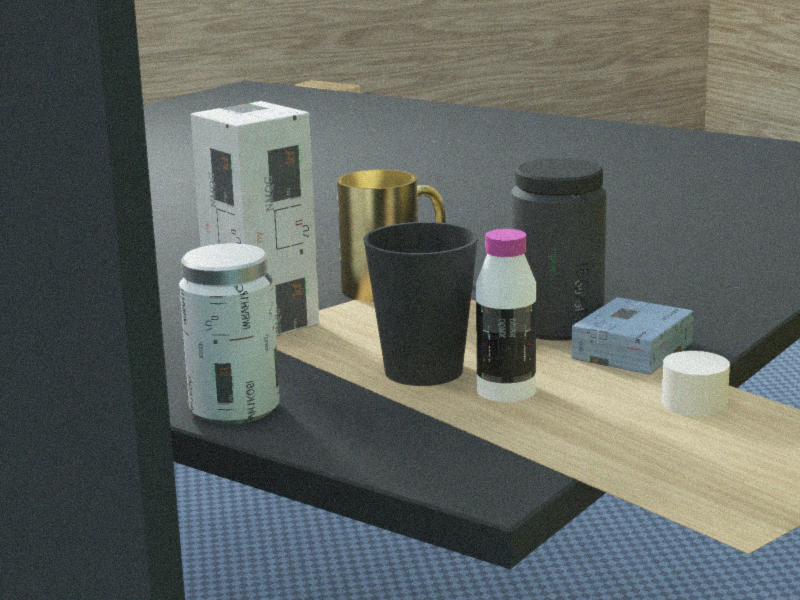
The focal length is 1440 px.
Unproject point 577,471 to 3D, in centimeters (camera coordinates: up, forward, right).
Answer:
(-11.6, 97.5, 12.0)

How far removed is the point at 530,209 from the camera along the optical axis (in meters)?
1.181

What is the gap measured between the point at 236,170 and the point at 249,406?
0.728ft

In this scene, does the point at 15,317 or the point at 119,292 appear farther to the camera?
the point at 15,317

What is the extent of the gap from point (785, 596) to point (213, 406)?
1493 millimetres

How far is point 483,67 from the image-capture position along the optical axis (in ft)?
16.225

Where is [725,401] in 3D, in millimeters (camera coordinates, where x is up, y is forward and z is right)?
(-75, 1064, 241)

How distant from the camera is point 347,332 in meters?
1.247

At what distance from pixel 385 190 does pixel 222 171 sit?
16.3 centimetres

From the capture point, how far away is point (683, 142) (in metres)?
1.909

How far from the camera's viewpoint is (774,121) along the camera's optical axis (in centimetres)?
520.4

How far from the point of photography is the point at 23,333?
2.041 ft

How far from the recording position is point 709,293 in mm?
1321

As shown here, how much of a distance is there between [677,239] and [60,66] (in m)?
1.017

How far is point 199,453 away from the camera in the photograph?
1.054 m

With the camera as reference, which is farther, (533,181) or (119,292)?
(533,181)

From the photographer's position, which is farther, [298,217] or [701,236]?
[701,236]
